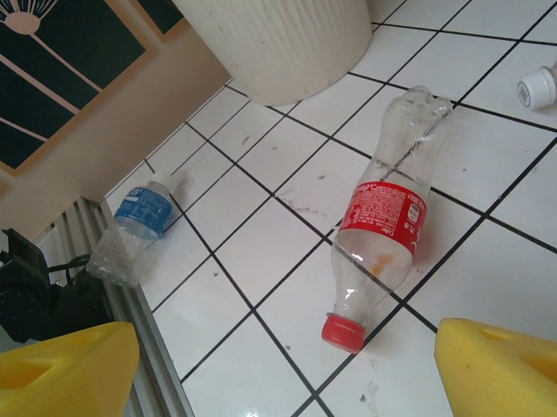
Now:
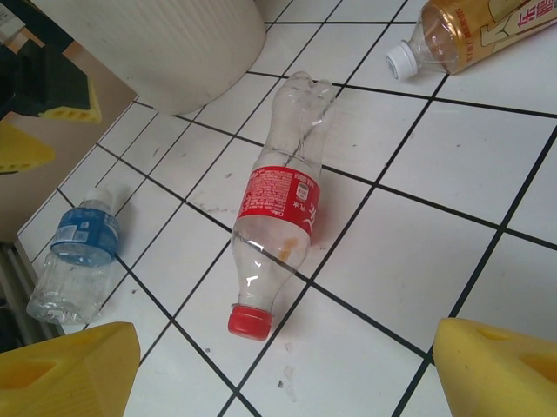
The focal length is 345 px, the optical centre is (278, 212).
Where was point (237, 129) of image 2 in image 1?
[333, 131]
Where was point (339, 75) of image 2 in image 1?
[453, 90]
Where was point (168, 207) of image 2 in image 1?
[255, 198]
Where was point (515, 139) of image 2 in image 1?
out of view
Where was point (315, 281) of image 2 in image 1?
[409, 303]
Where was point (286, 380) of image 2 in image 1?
[369, 396]
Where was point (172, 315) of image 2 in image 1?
[254, 306]
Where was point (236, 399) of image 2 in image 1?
[314, 402]
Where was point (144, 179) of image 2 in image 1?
[232, 165]
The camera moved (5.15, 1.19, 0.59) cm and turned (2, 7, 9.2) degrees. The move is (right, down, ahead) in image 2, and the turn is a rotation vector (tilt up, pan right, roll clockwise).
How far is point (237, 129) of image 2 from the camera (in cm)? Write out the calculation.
In image 1: (333, 131)
Lens distortion: small
Without the rotation = (333, 131) rotated by (-2, -7, -9.2) degrees = (278, 140)
Parallax in x = 278 − 237 = 41 px
Pixels from centre = 278 − 278 = 0 px
Depth = (focal length × move right − pixels from centre × move ahead) ÷ parallax = (345 × 5.15 − 0 × 0.59) ÷ 41 = (1776.75 − 0) ÷ 41 = 1776.75 ÷ 41 = 43.3 cm
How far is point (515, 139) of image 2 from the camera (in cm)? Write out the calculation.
In image 1: out of view, so can't triangulate
Estimated depth ≈ 25.7 cm
